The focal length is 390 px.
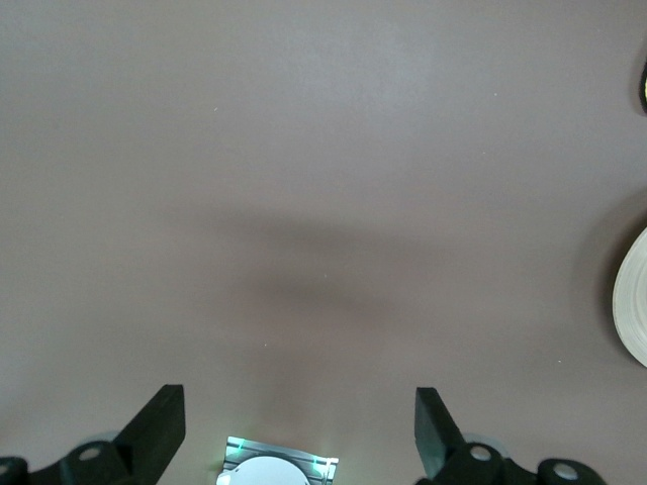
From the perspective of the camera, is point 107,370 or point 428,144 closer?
point 428,144

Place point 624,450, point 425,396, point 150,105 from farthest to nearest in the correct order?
1. point 624,450
2. point 150,105
3. point 425,396

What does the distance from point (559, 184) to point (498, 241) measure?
110 millimetres

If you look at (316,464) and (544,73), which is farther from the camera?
(316,464)

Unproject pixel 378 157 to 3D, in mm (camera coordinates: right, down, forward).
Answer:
(71, -123, 536)

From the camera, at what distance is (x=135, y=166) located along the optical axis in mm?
560

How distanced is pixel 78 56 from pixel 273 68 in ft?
0.872

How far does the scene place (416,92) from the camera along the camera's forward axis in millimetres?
511

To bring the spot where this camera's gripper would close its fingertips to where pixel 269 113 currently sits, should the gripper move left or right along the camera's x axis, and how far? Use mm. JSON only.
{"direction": "left", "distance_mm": 67}

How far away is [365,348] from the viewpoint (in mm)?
619

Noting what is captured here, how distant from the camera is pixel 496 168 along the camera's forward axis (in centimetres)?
53.2

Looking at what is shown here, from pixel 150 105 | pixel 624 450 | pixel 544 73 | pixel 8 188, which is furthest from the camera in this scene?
pixel 624 450

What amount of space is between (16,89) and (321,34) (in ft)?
1.409

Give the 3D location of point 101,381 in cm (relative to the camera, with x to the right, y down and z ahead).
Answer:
(-38.6, 23.1, 66.6)

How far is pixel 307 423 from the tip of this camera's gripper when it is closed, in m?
0.555

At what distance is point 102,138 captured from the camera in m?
0.552

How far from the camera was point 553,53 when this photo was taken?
48.9cm

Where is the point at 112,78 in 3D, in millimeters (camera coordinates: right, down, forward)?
(-291, -230, 529)

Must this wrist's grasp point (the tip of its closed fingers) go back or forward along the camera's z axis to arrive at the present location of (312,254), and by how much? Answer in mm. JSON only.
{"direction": "forward", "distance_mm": 416}

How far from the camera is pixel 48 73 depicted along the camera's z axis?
20.93 inches

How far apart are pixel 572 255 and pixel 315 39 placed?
46.5 centimetres

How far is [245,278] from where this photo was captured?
0.597 metres

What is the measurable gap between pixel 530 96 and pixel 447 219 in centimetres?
18.9

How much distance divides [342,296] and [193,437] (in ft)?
1.240

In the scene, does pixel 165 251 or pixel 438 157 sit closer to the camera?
pixel 438 157

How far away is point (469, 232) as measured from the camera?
22.00 inches

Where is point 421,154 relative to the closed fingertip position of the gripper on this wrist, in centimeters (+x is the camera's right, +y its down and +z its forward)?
(13.9, -18.9, 36.8)
